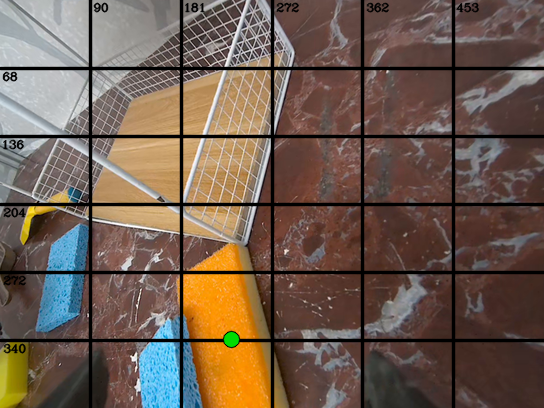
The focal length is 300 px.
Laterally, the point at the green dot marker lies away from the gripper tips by 0.003 meters right.
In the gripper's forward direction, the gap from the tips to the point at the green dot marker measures 0.088 meters.
